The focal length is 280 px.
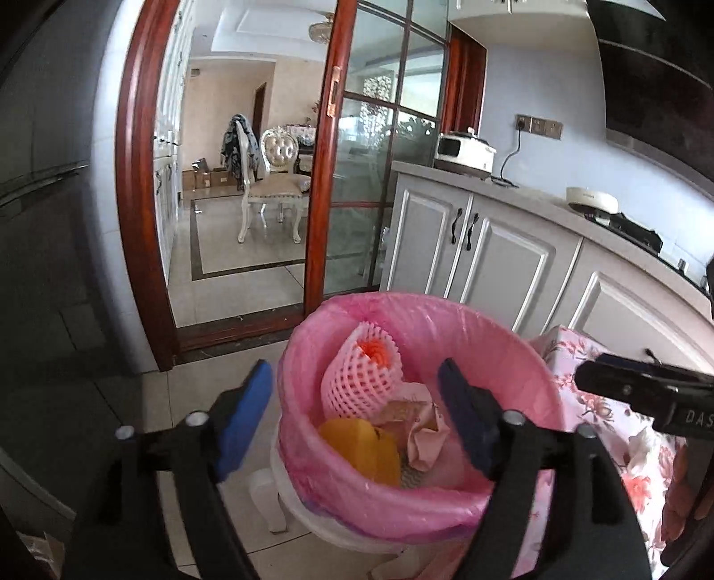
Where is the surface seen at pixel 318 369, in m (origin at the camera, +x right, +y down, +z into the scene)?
(-0.036, 0.071, 0.250)

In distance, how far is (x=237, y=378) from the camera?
98.8 cm

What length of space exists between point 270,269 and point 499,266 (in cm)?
151.1

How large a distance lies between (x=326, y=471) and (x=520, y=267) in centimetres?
78.3

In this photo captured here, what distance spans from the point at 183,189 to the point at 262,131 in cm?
179.6

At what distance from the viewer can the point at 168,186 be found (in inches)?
64.85

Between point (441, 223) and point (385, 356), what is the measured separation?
31.11 inches

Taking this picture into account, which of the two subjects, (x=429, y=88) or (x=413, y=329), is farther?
(x=429, y=88)

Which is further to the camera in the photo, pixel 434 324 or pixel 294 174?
pixel 294 174

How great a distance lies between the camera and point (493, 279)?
79.8cm

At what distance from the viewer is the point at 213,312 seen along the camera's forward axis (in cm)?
133.8

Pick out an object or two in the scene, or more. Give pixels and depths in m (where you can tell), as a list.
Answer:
- foam net (361,379)
- glass door (379,156)
- bin (527,357): 0.230 m

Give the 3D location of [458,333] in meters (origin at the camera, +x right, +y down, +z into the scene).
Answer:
(0.119, 0.046, 0.303)

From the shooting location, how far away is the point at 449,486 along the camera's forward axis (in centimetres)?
22.1

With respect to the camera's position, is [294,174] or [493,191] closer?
[493,191]

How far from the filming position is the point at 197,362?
3.309ft

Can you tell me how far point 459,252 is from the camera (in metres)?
0.888

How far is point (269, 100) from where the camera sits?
3609 mm
